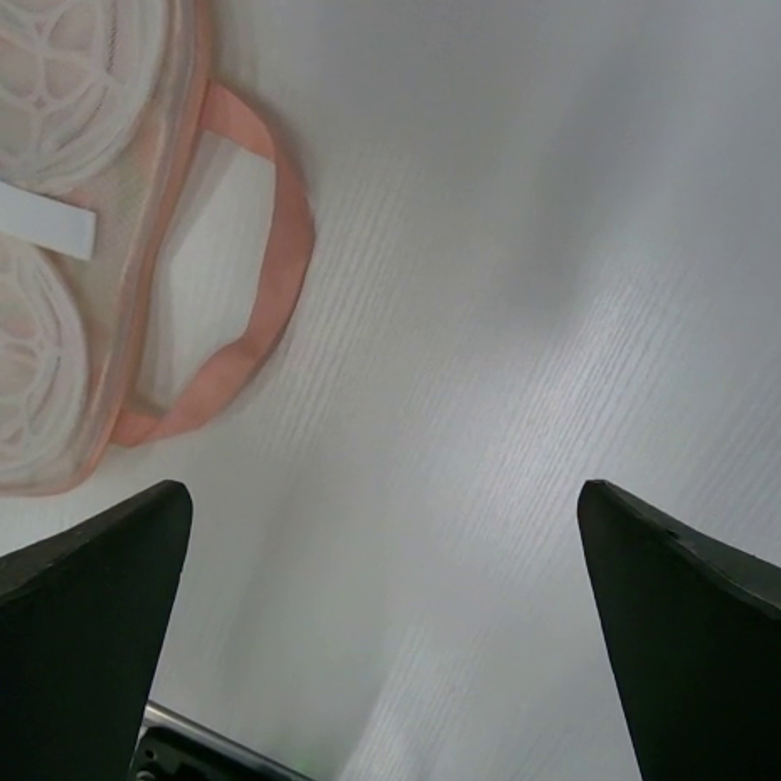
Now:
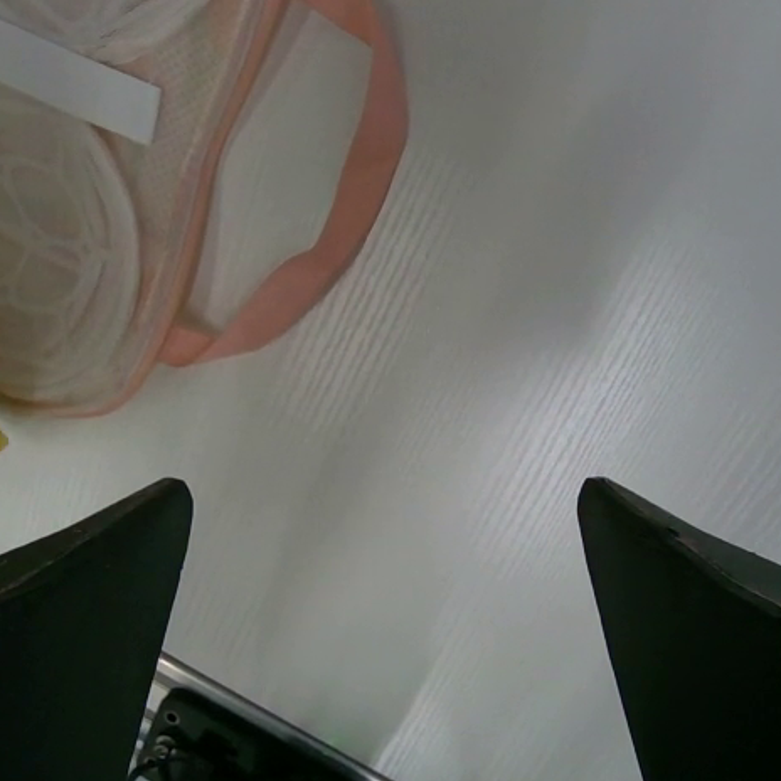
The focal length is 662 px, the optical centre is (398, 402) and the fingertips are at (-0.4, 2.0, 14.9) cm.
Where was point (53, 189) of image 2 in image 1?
[9, 294]
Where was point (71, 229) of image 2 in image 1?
[27, 329]
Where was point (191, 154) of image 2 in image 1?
[127, 265]
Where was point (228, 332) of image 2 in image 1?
[172, 413]
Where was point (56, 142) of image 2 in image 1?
[9, 255]
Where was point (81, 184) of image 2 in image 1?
[34, 291]
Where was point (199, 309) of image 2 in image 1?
[146, 393]
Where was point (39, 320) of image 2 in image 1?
[2, 411]
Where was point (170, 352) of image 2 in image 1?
[122, 434]
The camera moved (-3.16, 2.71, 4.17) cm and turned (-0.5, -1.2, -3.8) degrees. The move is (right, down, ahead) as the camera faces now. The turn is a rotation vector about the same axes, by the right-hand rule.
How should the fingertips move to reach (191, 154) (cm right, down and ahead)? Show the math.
Match in image 1: (127, 265)
Lens distortion: small
Corrected for the turn = (127, 265) rotated by (0.5, 1.2, 3.8) degrees = (152, 243)
Shift in y = 243 - 154 = 89 px
Pixels from centre = 243 - 402 = -159 px
Depth = (focal length * move down - pixels from centre * move ahead) / shift = (662 * 2.71 - (-159) * 4.17) / 89 = (1794.02 - (-663.03)) / 89 = 2457.05 / 89 = 27.6 cm
Right of the camera = (x - centre x) * depth / focal length = (191 - 398) * 27.6 / 662 = -8.6 cm
Down from the camera = (y - centre y) * depth / focal length = (154 - 402) * 27.6 / 662 = -10.3 cm
Offset = (right, down, depth) - fingertips = (-8.6, -10.3, 27.6) - (-0.4, 2.0, 14.9) = (-8.2, -12.3, 12.7) cm
Is that point where the fingertips would close? no
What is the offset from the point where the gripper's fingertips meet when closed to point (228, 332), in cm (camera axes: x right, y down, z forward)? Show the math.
Match in image 1: (172, 413)
Lens distortion: small
Corrected for the turn = (172, 413) rotated by (0.5, 1.2, 3.8) degrees = (187, 393)
Shift in y = 393 - 332 = 61 px
Pixels from centre = 393 - 402 = -9 px
Depth = (focal length * move down - pixels from centre * move ahead) / shift = (662 * 2.71 - (-9) * 4.17) / 61 = (1794.02 - (-37.53)) / 61 = 1831.55 / 61 = 30.0 cm
Right of the camera = (x - centre x) * depth / focal length = (228 - 398) * 30.0 / 662 = -7.7 cm
Down from the camera = (y - centre y) * depth / focal length = (332 - 402) * 30.0 / 662 = -3.2 cm
Offset = (right, down, depth) - fingertips = (-7.7, -3.2, 30.0) - (-0.4, 2.0, 14.9) = (-7.3, -5.2, 15.1) cm
Is that point where the fingertips would close? no
